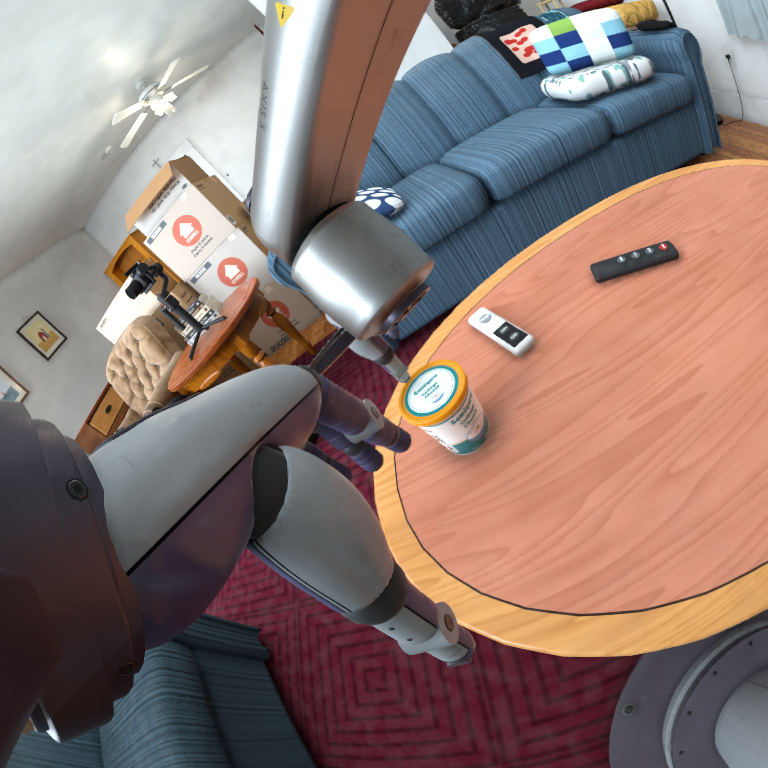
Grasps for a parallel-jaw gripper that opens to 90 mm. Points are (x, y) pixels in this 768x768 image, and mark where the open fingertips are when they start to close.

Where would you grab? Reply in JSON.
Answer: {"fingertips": [[624, 251], [632, 280]]}

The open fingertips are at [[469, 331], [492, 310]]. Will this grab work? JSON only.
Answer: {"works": false, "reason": "off_balance"}

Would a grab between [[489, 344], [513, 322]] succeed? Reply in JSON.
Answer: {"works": true}

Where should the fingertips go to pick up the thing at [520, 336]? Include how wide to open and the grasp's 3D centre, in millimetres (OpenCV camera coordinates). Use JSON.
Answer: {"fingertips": [[487, 344], [512, 321]], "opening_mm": 60, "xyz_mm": [197, -87, 572]}

